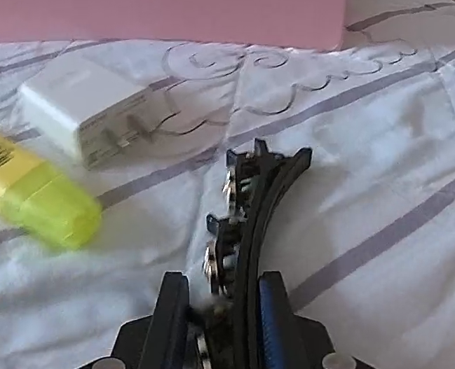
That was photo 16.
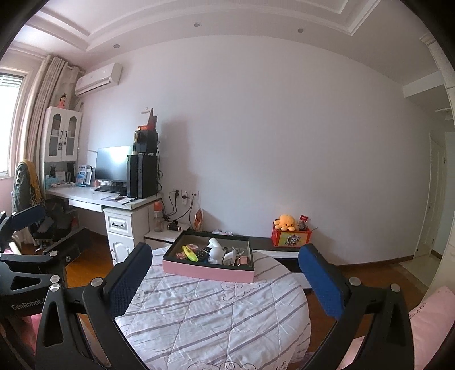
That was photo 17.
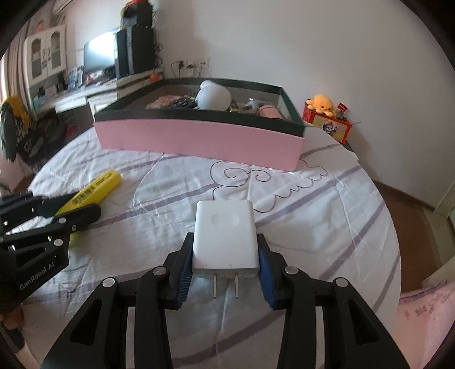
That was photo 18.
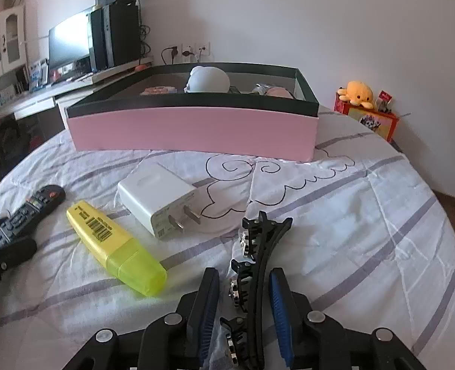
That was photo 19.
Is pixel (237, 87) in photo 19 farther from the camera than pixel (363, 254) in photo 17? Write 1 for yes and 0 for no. 0
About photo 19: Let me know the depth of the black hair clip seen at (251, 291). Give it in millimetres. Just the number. 98
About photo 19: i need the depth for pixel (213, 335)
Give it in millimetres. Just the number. 88
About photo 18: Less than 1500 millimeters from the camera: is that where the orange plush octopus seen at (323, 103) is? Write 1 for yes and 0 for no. 1
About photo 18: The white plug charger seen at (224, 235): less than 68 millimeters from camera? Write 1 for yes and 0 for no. 0
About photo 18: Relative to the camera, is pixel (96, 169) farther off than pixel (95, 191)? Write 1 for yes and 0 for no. 1
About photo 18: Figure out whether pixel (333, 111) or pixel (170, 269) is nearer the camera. pixel (170, 269)
